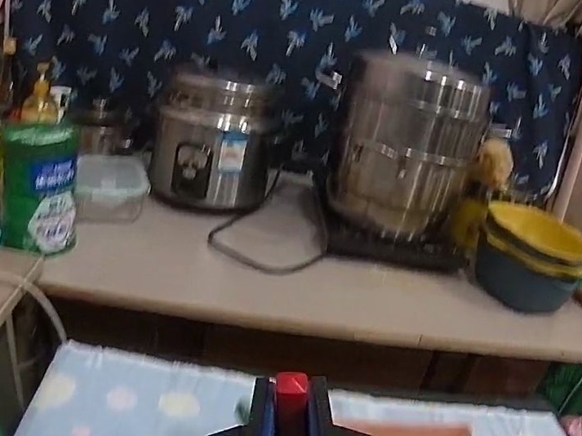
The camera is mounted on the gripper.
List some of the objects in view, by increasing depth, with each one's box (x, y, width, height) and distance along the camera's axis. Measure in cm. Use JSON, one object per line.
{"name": "clear plastic container", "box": [75, 154, 74, 69], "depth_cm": 81.8}
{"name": "silver rice cooker", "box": [149, 66, 132, 145], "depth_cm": 87.0}

